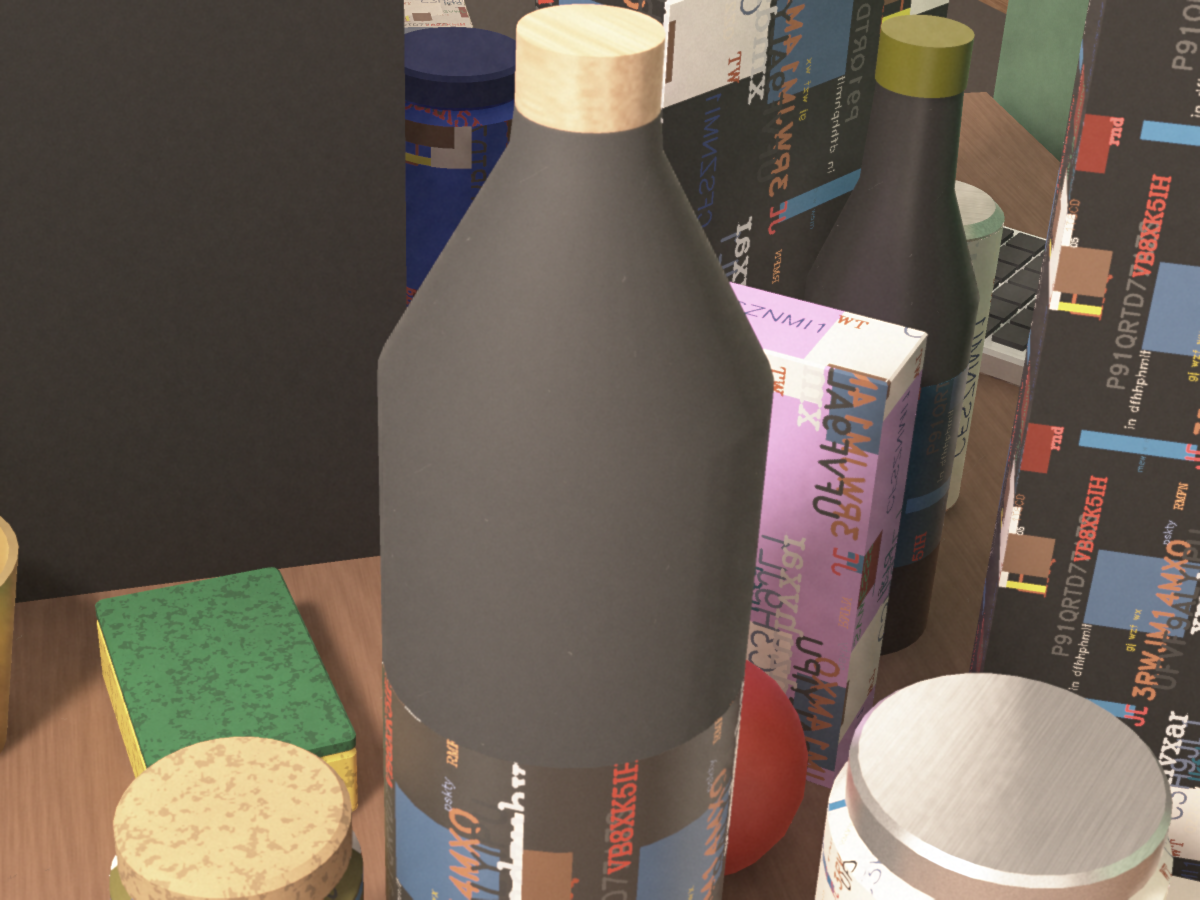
Determine the distance from the sponge near (220,671) to the bottle near (569,507). Tell me briefly.
Answer:
It's about 288 mm.
What's farther from the viewpoint: the sponge near (220,671) or the bottle near (569,507)? Tell me briefly.
Answer:
It's the sponge.
If you measured straight from the spot at (120,497) to the spot at (553,884) with a ruler, what would you get? Tell me briefly.
Answer:
Approximately 328 mm.
